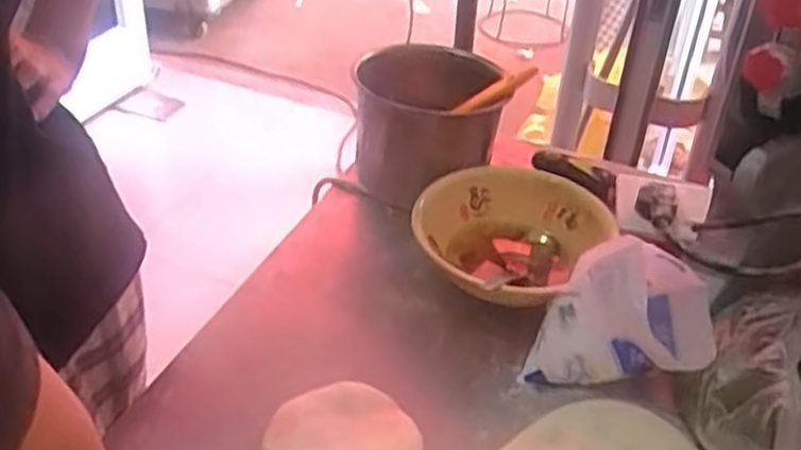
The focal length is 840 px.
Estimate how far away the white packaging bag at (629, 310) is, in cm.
63.3
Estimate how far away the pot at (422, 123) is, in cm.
82.6
